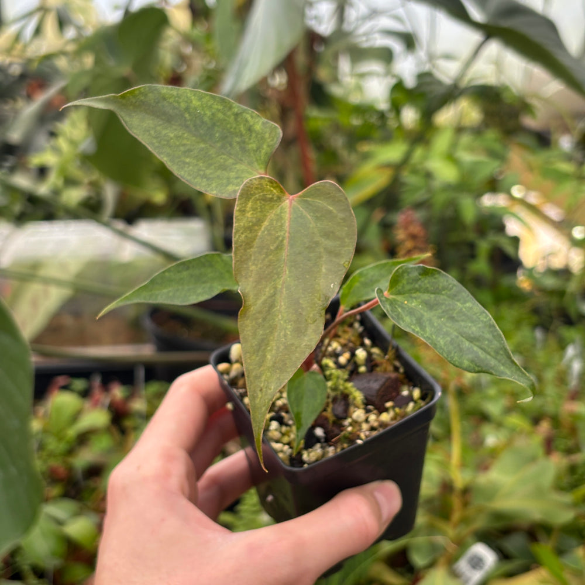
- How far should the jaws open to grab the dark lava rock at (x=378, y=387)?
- Approximately 1.9 cm.
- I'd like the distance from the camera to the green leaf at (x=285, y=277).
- Approximately 22.5 cm.
